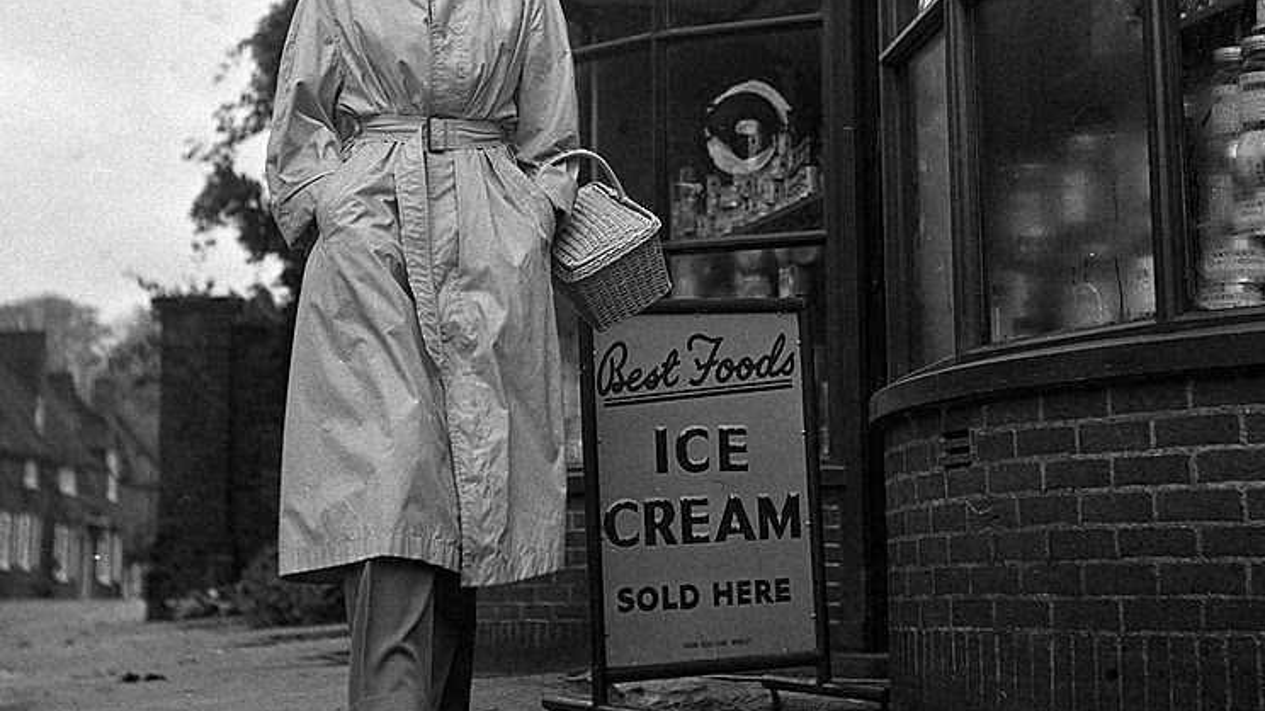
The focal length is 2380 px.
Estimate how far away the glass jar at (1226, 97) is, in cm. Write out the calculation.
Endpoints: (1222, 46), (1221, 136)
Physical size: about 18.5 cm
Apparent size = sqrt((1222 - 1221)^2 + (136 - 46)^2) = 90 px
Distance = focal length * physical size / apparent size = 2380 * 18.5 / 90 = 489.2 cm
